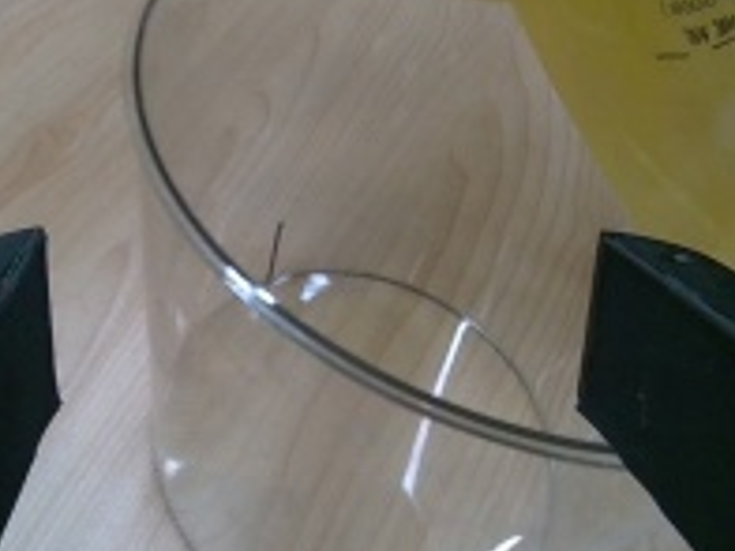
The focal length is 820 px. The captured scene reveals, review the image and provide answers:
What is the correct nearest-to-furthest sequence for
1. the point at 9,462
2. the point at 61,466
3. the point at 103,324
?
1. the point at 9,462
2. the point at 61,466
3. the point at 103,324

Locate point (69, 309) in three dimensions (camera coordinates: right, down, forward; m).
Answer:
(-0.111, 0.013, 0.293)

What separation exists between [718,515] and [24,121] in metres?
0.33

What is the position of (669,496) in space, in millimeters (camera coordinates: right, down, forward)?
(31, 23, 92)

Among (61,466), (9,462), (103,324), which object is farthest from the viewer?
(103,324)

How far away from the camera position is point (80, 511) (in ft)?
0.82

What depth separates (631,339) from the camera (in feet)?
0.32

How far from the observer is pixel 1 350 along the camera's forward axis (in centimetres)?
7.8

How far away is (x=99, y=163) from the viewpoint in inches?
13.38

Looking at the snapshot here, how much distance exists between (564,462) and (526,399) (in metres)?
0.21

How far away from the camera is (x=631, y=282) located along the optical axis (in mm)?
97

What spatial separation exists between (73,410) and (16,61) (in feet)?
0.62

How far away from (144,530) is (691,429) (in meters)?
0.20

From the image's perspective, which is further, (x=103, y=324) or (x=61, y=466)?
(x=103, y=324)

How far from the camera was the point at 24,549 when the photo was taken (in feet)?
0.78

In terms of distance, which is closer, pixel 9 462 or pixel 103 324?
pixel 9 462

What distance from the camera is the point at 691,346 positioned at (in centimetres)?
8.7

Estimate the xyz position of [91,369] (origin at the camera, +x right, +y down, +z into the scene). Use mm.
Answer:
(-98, 33, 280)

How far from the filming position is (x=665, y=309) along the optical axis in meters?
0.09

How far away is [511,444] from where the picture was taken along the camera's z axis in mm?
108

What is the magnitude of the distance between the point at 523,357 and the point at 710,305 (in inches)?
9.13

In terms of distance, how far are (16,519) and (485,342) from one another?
183mm
